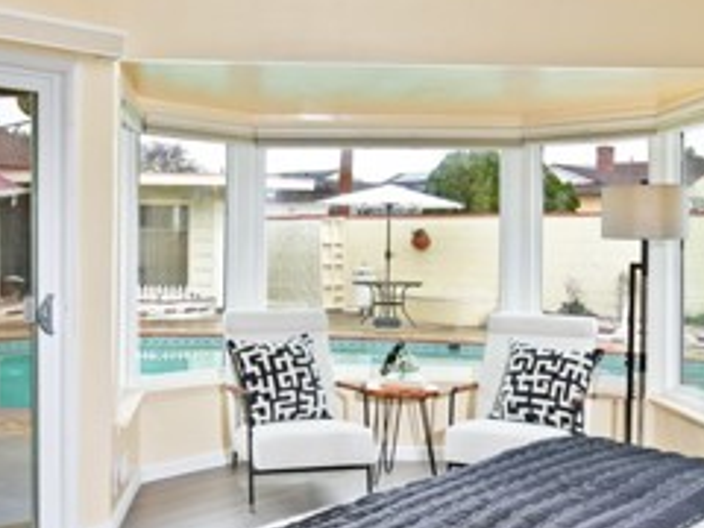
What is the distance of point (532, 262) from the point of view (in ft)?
18.9

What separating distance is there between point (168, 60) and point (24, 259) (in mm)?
1066

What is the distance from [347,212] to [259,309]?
0.91 meters

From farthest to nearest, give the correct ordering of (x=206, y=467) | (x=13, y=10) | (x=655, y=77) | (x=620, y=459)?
(x=206, y=467)
(x=655, y=77)
(x=13, y=10)
(x=620, y=459)

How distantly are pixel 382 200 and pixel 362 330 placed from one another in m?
0.86

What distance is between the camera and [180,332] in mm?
5485

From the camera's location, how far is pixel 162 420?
5.19 meters

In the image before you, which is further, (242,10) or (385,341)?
(385,341)

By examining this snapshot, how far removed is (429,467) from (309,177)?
189 centimetres

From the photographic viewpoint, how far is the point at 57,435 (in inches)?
155

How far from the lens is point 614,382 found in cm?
528

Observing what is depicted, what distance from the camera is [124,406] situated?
15.3 ft

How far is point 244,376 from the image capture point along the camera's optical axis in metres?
4.87

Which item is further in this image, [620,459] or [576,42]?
[576,42]

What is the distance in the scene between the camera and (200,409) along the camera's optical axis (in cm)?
538

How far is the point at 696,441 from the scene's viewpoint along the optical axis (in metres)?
4.54

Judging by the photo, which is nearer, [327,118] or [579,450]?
[579,450]

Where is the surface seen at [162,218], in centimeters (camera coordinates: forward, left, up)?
(542, 112, 27)

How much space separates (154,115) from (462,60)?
1928 millimetres

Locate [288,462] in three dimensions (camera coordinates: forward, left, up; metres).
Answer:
(4.56, 0.31, -0.96)

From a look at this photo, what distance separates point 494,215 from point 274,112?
1.50 meters

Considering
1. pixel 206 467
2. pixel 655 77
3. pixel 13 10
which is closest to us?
pixel 13 10

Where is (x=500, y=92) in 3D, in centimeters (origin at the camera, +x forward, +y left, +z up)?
(492, -77, 90)
